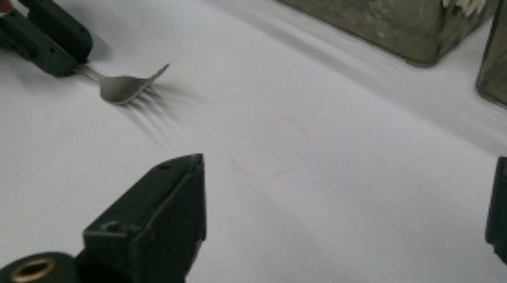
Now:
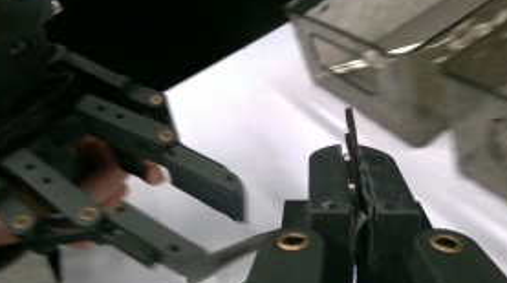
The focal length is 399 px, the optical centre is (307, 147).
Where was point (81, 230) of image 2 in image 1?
moved
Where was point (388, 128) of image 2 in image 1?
out of view
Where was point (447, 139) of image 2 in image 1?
out of view
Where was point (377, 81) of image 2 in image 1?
out of view
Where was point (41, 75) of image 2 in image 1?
out of view
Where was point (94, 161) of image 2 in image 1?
out of view
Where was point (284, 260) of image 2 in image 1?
on the gripper
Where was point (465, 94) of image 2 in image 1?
out of view
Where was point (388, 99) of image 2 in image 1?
out of view
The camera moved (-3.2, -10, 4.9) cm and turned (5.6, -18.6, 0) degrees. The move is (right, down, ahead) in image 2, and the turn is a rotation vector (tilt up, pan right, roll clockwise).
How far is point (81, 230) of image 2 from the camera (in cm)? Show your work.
Same point in image 1: it moved, so can't triangulate
Estimated depth ≈ 15.0 cm
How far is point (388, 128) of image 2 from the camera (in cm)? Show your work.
Same point in image 1: out of view, so can't triangulate
Estimated depth ≈ 29.6 cm
